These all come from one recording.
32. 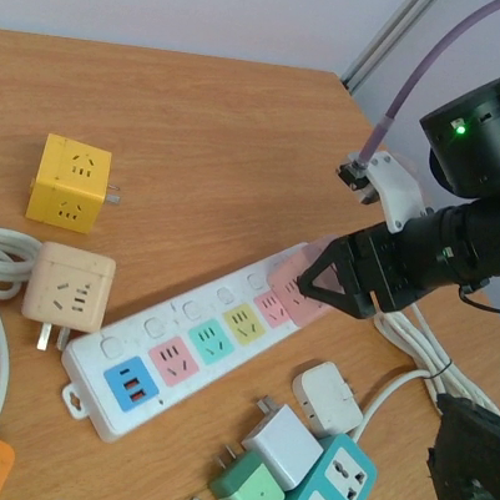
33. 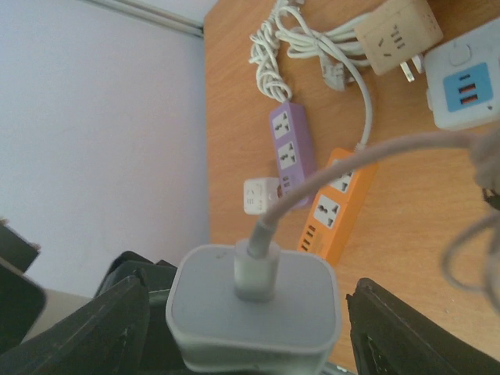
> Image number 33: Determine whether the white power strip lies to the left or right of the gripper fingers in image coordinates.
Right.
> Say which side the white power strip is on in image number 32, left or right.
Left.
